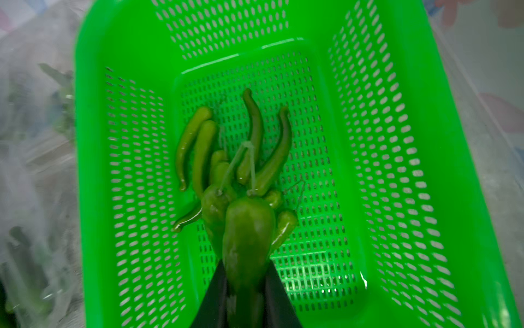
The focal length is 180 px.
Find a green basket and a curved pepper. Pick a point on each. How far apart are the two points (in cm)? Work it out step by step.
Green basket: pixel (388, 256), depth ≈ 16.6 cm
Curved pepper: pixel (246, 284), depth ≈ 7.3 cm
Gap in the image plane ≈ 13.0 cm
Depth gap = 16.6 - 7.3 = 9.3 cm
Total distance = √(gap in the image plane² + depth gap²) = √(13.0² + 9.3²) = 16.0 cm
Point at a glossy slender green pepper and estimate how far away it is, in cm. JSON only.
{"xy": [208, 131], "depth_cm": 20.9}
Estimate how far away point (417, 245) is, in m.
0.137
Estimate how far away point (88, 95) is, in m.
0.161
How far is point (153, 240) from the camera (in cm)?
18.7
